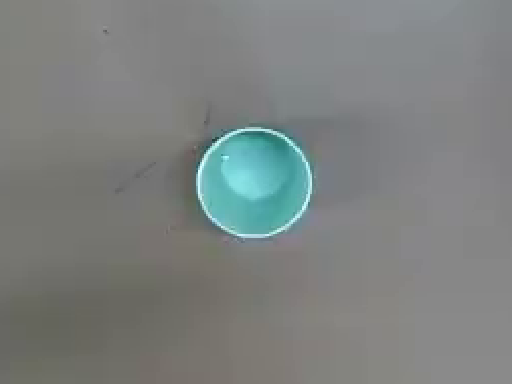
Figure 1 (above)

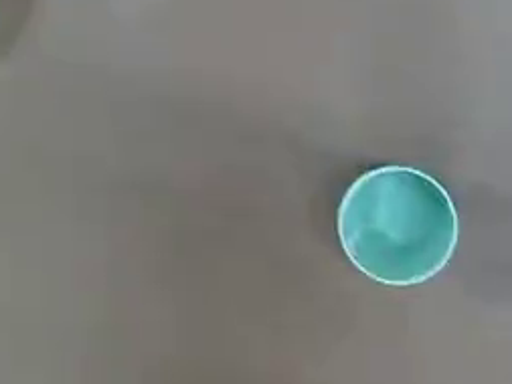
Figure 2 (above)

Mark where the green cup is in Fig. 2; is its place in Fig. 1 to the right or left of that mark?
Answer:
left
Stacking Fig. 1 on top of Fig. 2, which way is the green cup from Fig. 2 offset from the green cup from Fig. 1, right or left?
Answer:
right
